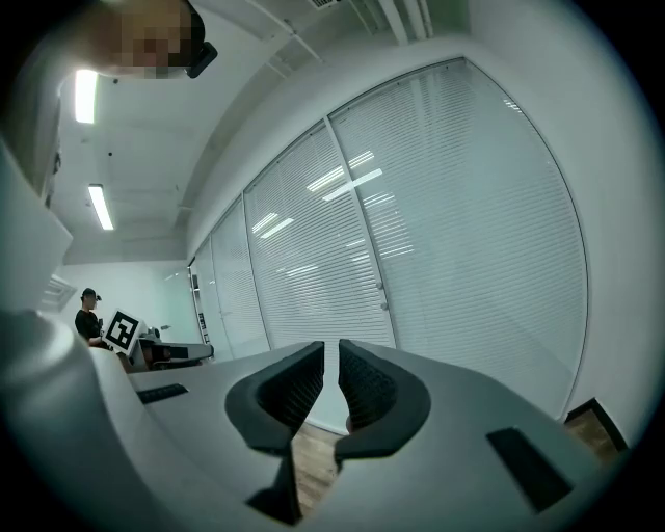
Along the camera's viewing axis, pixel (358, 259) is 87 cm out.
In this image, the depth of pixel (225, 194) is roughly 172 cm.
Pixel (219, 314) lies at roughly 194 cm from the camera.
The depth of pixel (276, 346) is 127 cm.
